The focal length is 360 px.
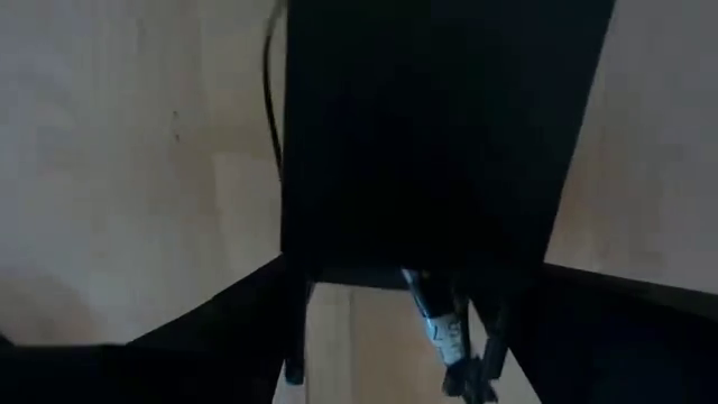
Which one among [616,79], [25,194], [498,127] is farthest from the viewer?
[25,194]

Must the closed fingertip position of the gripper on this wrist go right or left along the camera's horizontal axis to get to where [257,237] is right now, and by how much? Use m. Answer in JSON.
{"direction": "left", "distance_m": 0.047}

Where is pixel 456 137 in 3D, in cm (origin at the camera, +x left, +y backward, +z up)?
(-1.9, -7.1, 1.3)

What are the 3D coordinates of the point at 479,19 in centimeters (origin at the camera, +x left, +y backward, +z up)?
(-2.1, -6.5, 3.4)

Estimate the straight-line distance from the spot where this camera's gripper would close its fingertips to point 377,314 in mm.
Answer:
33

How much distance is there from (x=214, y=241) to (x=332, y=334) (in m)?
0.056

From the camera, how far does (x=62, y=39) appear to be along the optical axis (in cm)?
11.1

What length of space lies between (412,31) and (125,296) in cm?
14.1

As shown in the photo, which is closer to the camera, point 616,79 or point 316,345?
point 616,79

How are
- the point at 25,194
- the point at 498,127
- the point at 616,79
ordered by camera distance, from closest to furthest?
the point at 498,127, the point at 616,79, the point at 25,194

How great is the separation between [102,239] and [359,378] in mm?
110

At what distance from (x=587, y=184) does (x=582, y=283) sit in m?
0.058

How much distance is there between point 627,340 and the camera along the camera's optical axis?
0.058m

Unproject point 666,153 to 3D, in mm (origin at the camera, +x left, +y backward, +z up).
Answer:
(-95, -112, 16)

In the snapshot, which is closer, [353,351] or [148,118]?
[148,118]

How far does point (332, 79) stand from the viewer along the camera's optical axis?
69mm

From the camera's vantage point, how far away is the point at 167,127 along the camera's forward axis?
0.387 ft

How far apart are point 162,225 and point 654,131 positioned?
0.165m

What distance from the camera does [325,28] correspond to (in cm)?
6.7

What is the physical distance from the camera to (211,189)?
4.87 inches

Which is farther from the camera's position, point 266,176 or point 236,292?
point 266,176

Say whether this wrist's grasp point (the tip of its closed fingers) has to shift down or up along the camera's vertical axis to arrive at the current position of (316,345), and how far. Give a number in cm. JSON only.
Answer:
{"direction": "down", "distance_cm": 3.5}

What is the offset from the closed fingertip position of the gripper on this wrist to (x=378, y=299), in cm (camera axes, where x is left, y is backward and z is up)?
(0.4, -2.3, -1.5)

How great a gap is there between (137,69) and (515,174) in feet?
0.377

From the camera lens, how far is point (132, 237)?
131 millimetres

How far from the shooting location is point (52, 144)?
122 millimetres

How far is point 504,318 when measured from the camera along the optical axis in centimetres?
8.6
